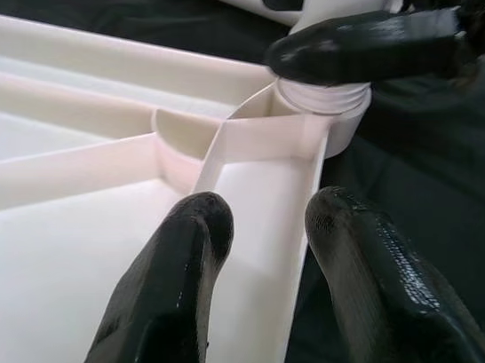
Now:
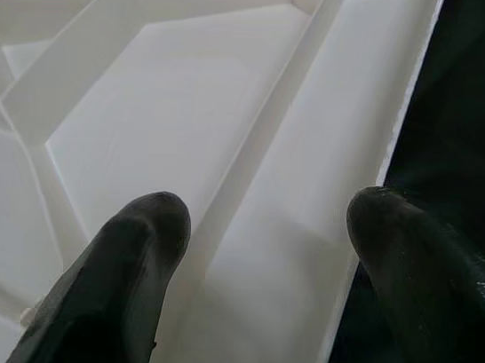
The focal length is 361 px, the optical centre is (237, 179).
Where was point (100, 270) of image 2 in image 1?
on the gripper
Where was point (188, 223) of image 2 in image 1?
on the gripper
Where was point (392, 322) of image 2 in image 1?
on the gripper
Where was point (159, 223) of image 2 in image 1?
on the gripper
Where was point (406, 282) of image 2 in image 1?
on the gripper
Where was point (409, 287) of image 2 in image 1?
on the gripper
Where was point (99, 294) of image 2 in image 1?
on the gripper
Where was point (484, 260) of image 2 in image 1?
on the gripper
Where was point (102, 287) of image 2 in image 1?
on the gripper
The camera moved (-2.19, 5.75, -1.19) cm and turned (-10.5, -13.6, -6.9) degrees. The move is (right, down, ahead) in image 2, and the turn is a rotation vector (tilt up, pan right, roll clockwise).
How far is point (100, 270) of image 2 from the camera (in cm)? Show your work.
In image 1: it moves with the camera, so can't triangulate
Depth ≈ 6.3 cm
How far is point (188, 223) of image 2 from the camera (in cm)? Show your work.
In image 1: it moves with the camera, so can't triangulate
Depth ≈ 10.0 cm
